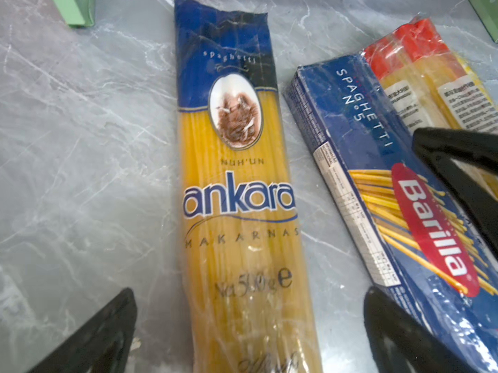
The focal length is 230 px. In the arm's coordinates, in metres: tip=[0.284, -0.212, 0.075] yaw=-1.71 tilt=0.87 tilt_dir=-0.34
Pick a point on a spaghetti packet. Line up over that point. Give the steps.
Spaghetti packet: pixel (244, 266)
Where the gripper would land: (235, 295)
Offset right in the picture ≈ 0.004 m
Offset up in the picture ≈ 0.013 m
Picture right, in the arm's axes = (cos(yaw), sin(yaw)) = (cos(-1.71), sin(-1.71)) = (-0.139, -0.990)
Picture up, in the arm's axes = (-sin(yaw), cos(yaw)) = (0.990, -0.139)
Move = offset right × picture right + offset up × picture up = 0.004 × (-0.139, -0.990) + 0.013 × (0.990, -0.139) = (0.012, -0.006) m
Goal = tip + move = (0.284, -0.212) + (0.012, -0.006) = (0.296, -0.218) m
Distance to move = √(0.012² + (-0.006)²) = 0.013 m
Already lined up (within 0.02 m)? 0.013 < 0.02, so yes
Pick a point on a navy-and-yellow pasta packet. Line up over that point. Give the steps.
Navy-and-yellow pasta packet: pixel (416, 240)
Where the gripper would land: (235, 295)
Offset right in the picture ≈ 0.111 m
Offset up in the picture ≈ 0.027 m
Picture right, in the arm's axes = (cos(yaw), sin(yaw)) = (cos(-1.71), sin(-1.71)) = (-0.139, -0.990)
Picture up, in the arm's axes = (-sin(yaw), cos(yaw)) = (0.990, -0.139)
Move = offset right × picture right + offset up × picture up = 0.111 × (-0.139, -0.990) + 0.027 × (0.990, -0.139) = (0.011, -0.114) m
Goal = tip + move = (0.284, -0.212) + (0.011, -0.114) = (0.295, -0.326) m
Distance to move = √(0.011² + (-0.114)²) = 0.115 m
Already lined up (within 0.02 m)? 0.115 ≥ 0.02, so no
